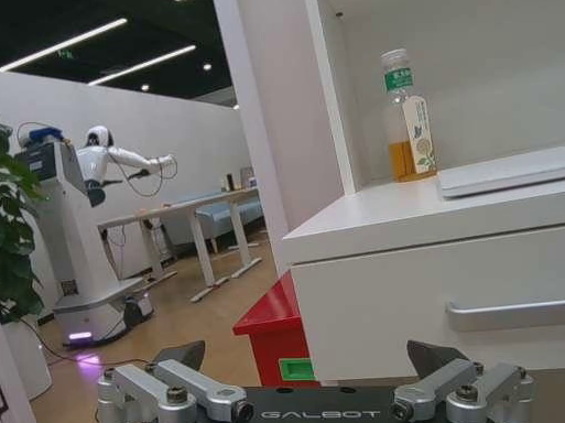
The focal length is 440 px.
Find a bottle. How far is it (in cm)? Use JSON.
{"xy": [411, 154], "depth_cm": 66.6}
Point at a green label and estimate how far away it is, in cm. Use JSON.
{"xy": [399, 78], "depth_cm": 65.7}
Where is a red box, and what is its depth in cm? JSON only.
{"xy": [272, 325], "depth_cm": 66.5}
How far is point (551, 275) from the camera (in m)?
0.34
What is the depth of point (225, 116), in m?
6.66
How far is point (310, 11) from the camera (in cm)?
64.7
